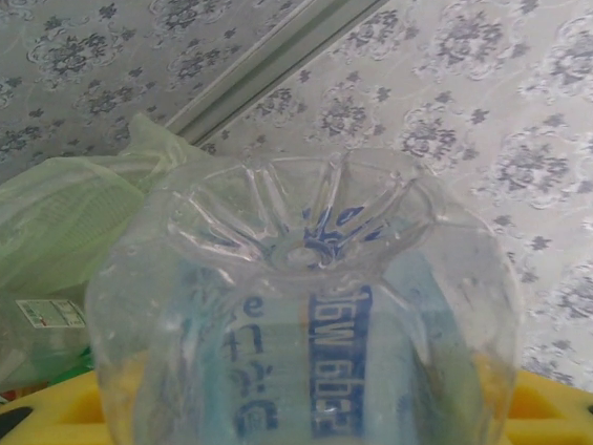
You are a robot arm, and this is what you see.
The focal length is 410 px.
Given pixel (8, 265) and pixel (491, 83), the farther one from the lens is pixel (491, 83).
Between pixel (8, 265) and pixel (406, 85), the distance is 32.9 cm.
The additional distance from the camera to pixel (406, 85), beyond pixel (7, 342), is 7.9 cm.
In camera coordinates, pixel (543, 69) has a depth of 30.3 cm.
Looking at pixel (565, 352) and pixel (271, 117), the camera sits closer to pixel (565, 352).
